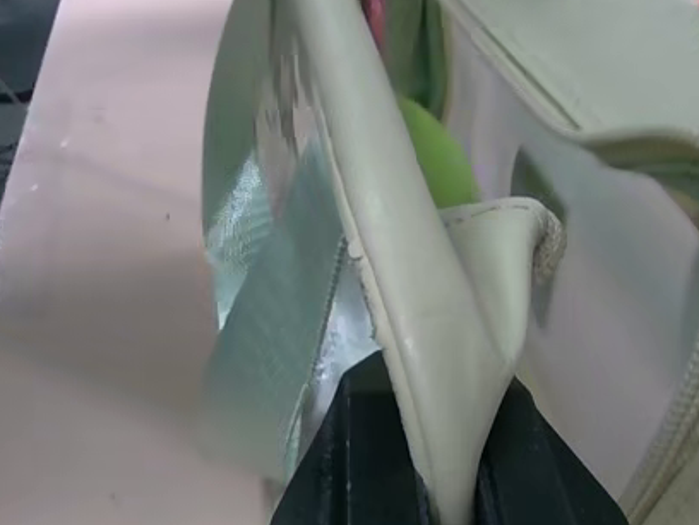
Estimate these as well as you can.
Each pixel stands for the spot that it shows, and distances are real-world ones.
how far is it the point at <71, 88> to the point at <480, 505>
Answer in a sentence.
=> A string stretched from the point at <71, 88> to the point at <480, 505> would measure 40.9 centimetres.
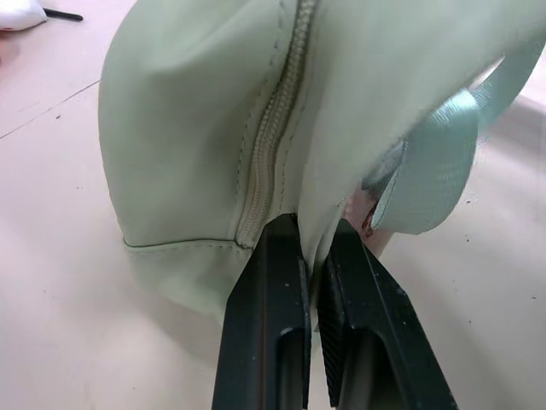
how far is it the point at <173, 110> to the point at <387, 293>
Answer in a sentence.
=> A string stretched from the point at <173, 110> to the point at <387, 293> would measure 6.5 centimetres.
